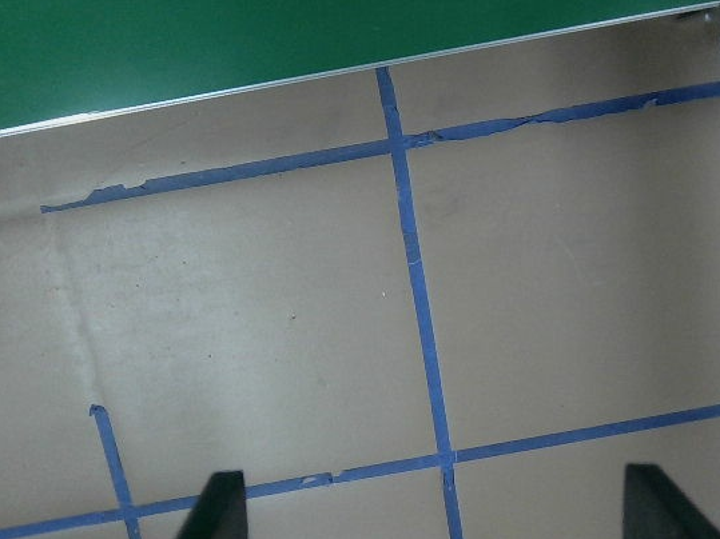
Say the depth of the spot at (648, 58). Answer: Roughly 41.4 centimeters.
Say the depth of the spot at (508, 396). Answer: Roughly 46.6 centimeters.
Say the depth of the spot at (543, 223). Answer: Roughly 43.8 centimeters.
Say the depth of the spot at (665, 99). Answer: Roughly 42.0 centimeters.
